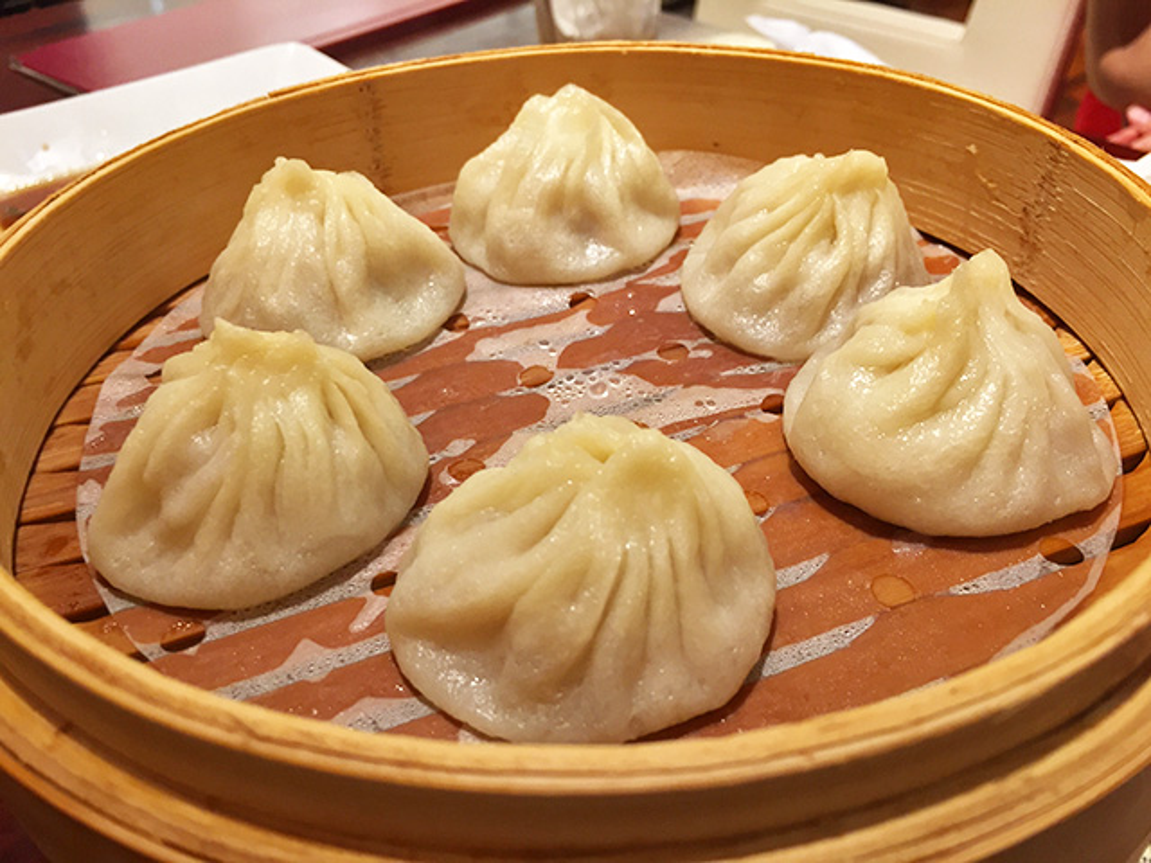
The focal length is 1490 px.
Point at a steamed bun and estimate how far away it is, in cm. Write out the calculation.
Pixel: (585, 590)
Opposite edges: (391, 637), (765, 543)
Apparent size = sqrt((765 - 391)^2 + (637 - 543)^2) = 386 px
Real size: about 5.5 cm
Depth = focal length * real size / apparent size = 1490 * 5.5 / 386 = 21.2 cm
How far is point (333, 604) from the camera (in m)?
0.229
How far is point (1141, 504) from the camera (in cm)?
23.9
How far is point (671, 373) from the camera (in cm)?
27.2
